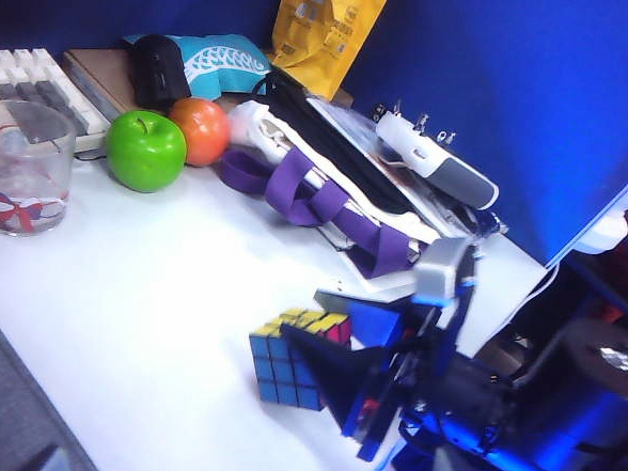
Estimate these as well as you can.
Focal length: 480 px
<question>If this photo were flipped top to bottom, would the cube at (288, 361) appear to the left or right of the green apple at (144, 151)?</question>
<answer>Right</answer>
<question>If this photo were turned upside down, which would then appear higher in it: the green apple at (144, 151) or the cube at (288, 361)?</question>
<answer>The cube</answer>
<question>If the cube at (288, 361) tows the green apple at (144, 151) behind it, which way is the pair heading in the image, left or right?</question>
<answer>Right</answer>
